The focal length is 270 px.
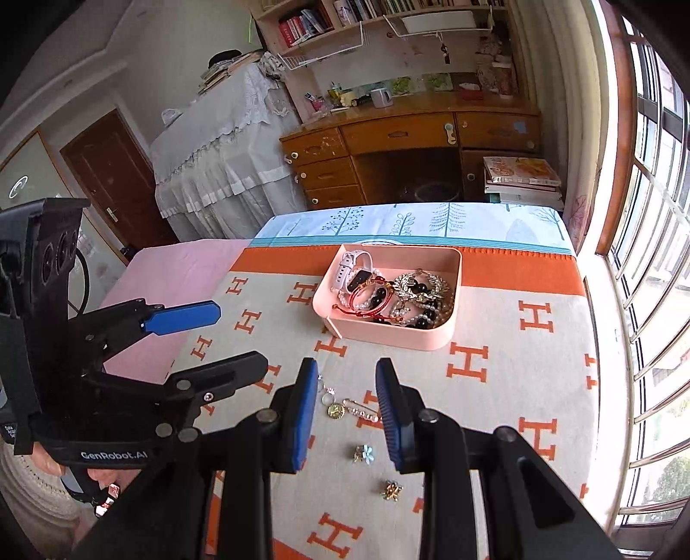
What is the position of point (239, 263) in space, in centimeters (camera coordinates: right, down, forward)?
(-24.2, -7.5, 56.2)

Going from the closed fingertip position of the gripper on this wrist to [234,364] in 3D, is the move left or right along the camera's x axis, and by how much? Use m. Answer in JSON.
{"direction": "left", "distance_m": 0.057}

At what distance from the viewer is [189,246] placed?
1102 millimetres

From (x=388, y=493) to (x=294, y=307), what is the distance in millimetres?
299

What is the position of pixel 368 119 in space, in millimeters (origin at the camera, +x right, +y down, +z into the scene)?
(94, -732, 904)

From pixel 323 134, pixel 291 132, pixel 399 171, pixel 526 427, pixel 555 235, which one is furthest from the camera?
pixel 399 171

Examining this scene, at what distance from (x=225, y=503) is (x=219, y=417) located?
0.344 m

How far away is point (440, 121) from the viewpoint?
0.795 meters

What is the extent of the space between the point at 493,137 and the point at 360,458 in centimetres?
107.2

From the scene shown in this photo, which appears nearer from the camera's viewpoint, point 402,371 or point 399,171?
point 402,371

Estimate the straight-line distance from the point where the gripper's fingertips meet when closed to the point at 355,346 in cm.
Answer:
20.2

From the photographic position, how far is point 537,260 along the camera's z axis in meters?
0.308

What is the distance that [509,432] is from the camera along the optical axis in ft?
0.213

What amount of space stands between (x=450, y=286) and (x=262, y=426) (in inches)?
12.33

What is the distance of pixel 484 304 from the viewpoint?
30.2cm

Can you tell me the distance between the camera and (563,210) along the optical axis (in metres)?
0.567

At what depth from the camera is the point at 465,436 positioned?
0.228 ft

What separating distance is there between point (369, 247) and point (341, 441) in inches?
10.24

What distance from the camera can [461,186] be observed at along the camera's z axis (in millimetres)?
1211

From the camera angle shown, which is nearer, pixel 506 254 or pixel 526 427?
pixel 526 427

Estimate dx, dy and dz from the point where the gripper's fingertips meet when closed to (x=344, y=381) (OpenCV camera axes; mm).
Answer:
(-3, 65, 174)

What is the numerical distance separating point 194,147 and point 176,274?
102.6 cm

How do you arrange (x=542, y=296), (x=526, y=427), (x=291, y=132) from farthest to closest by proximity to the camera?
(x=291, y=132) > (x=542, y=296) > (x=526, y=427)

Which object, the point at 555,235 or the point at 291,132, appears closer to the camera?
the point at 555,235

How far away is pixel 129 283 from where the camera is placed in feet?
4.006

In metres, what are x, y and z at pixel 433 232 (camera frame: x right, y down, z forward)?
(0.146, -0.108, 0.418)

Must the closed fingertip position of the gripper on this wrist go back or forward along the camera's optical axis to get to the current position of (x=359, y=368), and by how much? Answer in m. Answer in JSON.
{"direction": "forward", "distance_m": 0.179}
